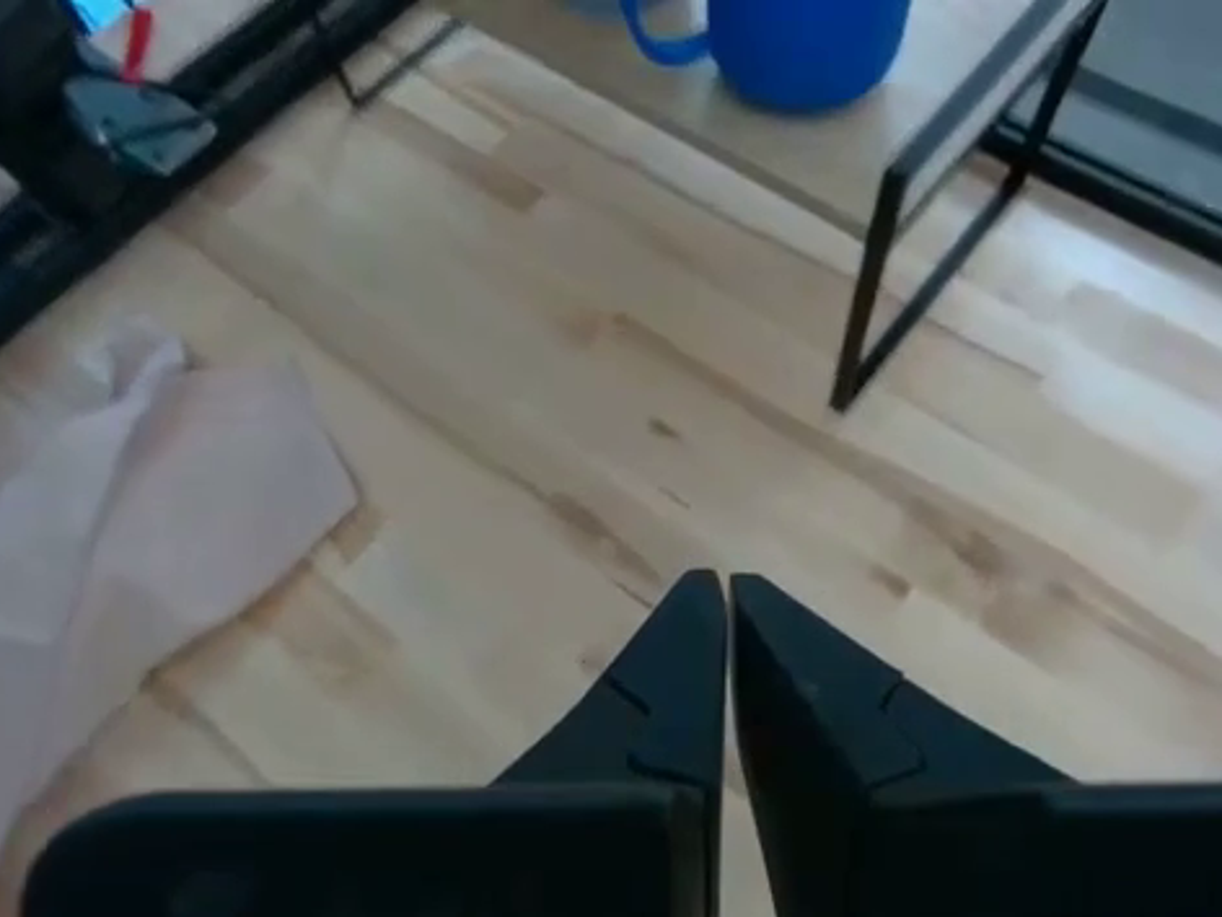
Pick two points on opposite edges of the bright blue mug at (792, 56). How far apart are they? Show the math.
Actual size ≈ 10.8 cm
Edge pixels: (648, 56), (894, 56)
Apparent size = 894 - 648 = 246 px
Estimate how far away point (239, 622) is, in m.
0.432
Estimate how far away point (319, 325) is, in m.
0.507
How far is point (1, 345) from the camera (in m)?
0.510
